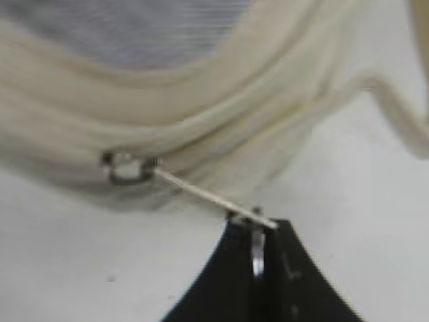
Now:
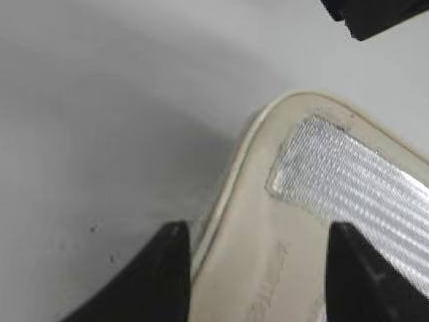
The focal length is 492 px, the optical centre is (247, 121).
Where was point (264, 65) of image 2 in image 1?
out of view
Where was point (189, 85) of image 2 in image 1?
out of view
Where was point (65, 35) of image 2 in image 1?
out of view
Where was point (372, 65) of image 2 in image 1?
out of view
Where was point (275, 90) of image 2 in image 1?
out of view
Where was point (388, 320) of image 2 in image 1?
on the gripper
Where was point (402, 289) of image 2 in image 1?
on the gripper
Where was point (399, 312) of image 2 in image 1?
on the gripper
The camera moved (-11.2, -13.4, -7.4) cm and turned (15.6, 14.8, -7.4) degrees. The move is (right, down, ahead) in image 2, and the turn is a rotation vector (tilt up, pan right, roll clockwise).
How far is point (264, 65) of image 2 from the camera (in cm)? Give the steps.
Same point in image 1: out of view, so can't triangulate
Depth by eye: about 39.0 cm
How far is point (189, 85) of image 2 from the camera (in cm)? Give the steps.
Same point in image 1: out of view, so can't triangulate
Depth by eye: about 36.6 cm
